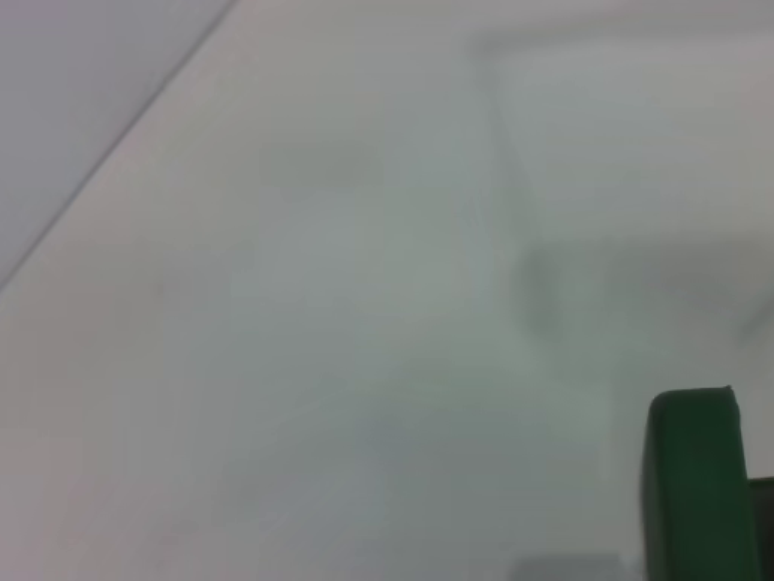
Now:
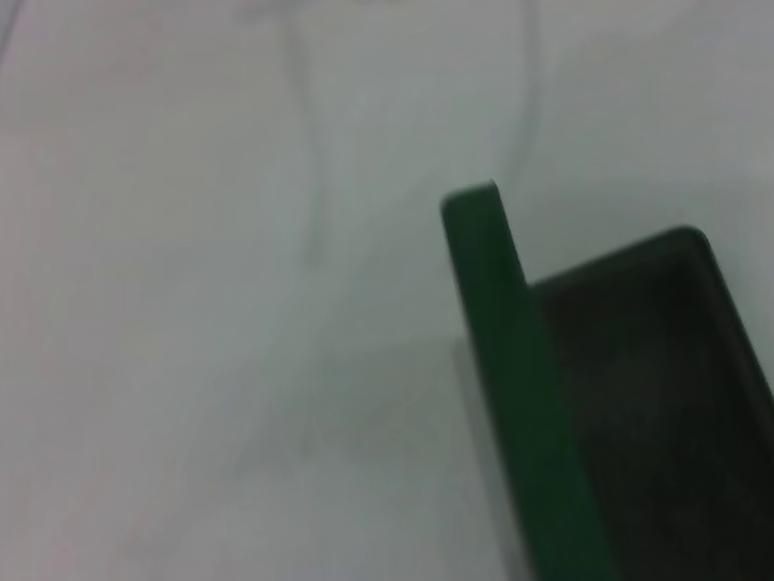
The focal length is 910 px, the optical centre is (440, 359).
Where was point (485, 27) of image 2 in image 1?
out of view
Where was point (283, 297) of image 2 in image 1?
[605, 125]
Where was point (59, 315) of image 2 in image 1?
[370, 76]
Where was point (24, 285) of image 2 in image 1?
[341, 40]
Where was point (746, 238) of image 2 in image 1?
out of view
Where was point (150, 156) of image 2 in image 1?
out of view
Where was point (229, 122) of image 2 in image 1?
out of view
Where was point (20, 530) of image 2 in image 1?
[289, 244]
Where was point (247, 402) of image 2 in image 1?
[546, 203]
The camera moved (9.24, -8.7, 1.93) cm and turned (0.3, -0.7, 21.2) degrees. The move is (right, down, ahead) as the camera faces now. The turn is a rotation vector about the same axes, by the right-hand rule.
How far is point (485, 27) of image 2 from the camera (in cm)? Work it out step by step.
Same point in image 1: out of view, so can't triangulate
Depth ≈ 36.1 cm
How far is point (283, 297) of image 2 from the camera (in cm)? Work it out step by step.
Same point in image 1: (605, 125)
Lens distortion: small
Corrected for the turn = (605, 125) rotated by (-0.3, 0.7, -21.2) degrees = (521, 84)
Shift in x = 521 − 283 = 238 px
Pixels from centre = 521 − 440 = 81 px
Depth = (focal length × move right − pixels from centre × move ahead) / shift = (910 × 9.24 − 81 × 1.93) / 238 = (8408.4 − 156.33) / 238 = 8252.07 / 238 = 34.7 cm
